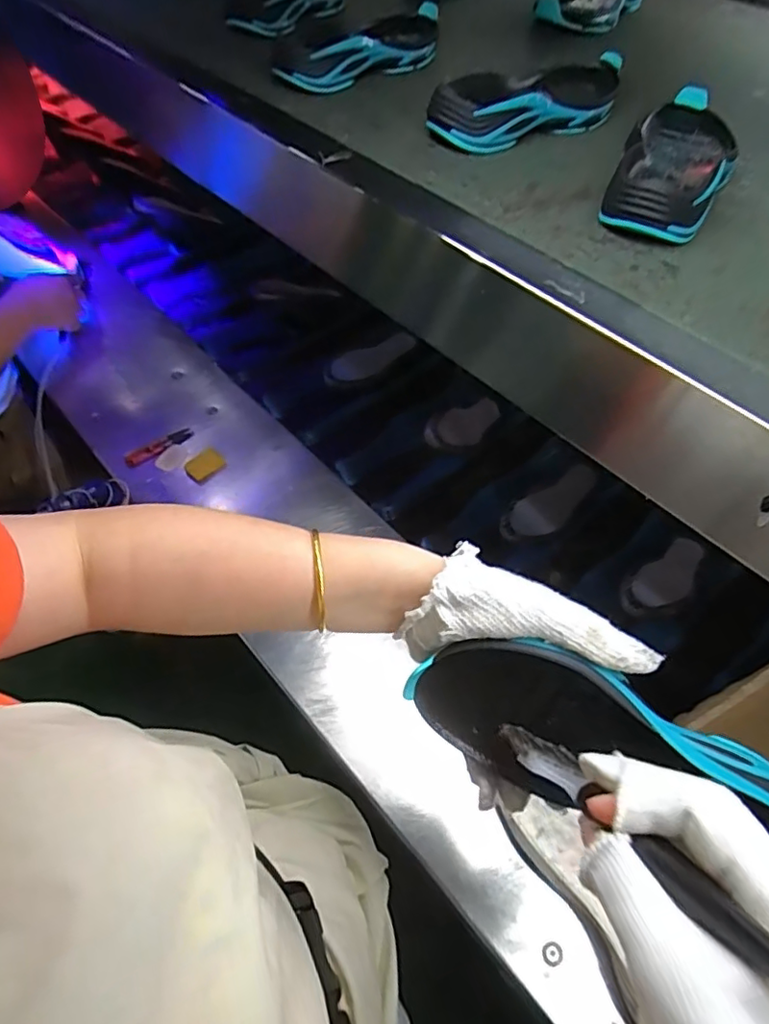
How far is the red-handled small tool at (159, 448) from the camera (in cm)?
84.6
